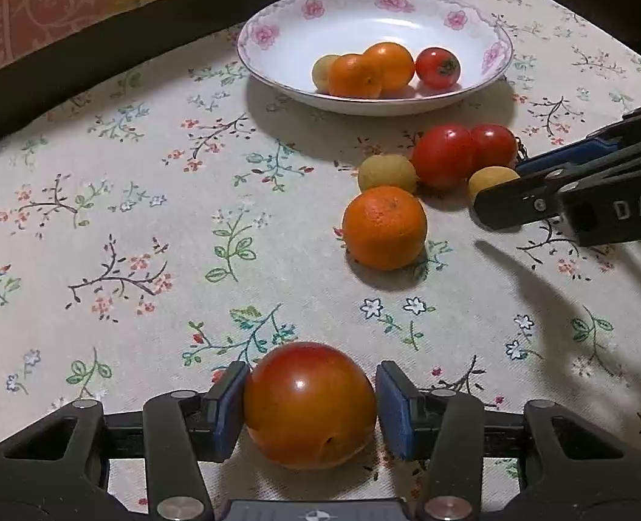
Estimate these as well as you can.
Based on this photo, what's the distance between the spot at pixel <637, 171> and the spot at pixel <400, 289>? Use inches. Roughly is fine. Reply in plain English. The spot at pixel <637, 171> and the spot at pixel <400, 289> are 4 inches apart.
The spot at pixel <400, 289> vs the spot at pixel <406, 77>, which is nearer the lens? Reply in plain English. Of the spot at pixel <400, 289> and the spot at pixel <406, 77>, the shallower in depth is the spot at pixel <400, 289>.
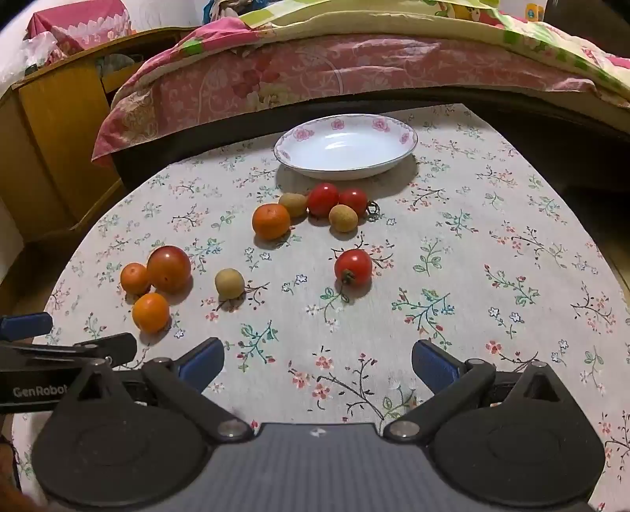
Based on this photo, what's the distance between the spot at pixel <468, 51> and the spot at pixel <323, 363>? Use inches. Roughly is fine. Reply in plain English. The spot at pixel <468, 51> and the spot at pixel <323, 363> are 20 inches apart.
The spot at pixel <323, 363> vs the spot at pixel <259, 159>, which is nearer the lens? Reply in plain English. Of the spot at pixel <323, 363> and the spot at pixel <259, 159>, the shallower in depth is the spot at pixel <323, 363>.
